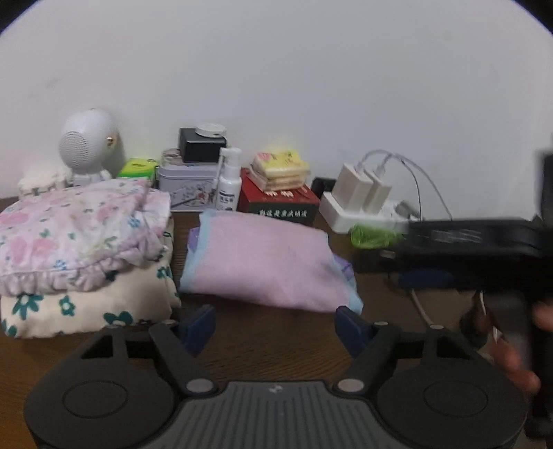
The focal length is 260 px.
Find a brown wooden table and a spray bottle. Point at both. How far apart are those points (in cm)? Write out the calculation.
Brown wooden table: at (276, 348), depth ≈ 19.9 cm
Spray bottle: at (228, 180), depth ≈ 27.9 cm
Offset across the image ≈ 16.6 cm
Depth offset = 27.9 − 19.9 = 8.0 cm
Total distance = √(offset across the image² + depth offset²) = √(16.6² + 8.0²) = 18.4 cm
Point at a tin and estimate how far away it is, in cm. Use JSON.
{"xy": [187, 184], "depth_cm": 27.4}
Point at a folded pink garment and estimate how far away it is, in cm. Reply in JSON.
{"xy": [269, 263], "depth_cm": 23.4}
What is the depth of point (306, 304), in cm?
23.2
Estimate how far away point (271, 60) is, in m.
0.263
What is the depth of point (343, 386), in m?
0.061
